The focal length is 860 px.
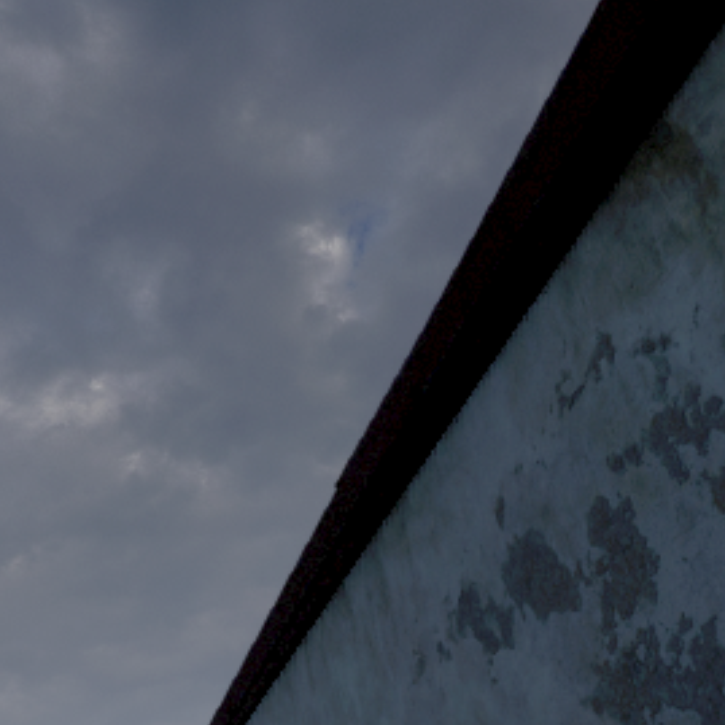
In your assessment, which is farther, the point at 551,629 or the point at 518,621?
the point at 518,621

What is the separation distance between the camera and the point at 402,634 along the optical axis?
123 inches

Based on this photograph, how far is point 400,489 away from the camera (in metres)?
3.10

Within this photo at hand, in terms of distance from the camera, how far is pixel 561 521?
217 centimetres

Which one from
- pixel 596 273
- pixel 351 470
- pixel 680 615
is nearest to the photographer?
pixel 680 615

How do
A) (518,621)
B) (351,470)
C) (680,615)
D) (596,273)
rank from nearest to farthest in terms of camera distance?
(680,615) → (596,273) → (518,621) → (351,470)

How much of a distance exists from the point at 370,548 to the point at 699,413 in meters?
1.95

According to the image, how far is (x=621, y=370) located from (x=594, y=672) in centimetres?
74

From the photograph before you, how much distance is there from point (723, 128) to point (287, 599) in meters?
3.29

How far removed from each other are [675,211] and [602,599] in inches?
34.8

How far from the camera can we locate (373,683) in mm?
3416

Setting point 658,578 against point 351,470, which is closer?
point 658,578

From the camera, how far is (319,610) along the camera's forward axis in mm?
4029

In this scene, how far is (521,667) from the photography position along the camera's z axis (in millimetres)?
2330

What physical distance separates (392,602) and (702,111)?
2.10 m

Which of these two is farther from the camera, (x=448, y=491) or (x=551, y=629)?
(x=448, y=491)

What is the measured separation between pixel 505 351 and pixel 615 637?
34.1 inches

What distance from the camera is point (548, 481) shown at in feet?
7.33

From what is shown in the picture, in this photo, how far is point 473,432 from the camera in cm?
263

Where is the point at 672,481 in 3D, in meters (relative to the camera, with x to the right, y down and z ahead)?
(0.66, 0.26, 1.79)

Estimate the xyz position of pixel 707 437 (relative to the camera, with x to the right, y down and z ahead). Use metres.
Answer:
(0.69, 0.16, 1.70)

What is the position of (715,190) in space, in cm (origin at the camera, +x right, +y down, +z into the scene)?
(68, -31, 173)

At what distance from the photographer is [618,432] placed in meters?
1.97
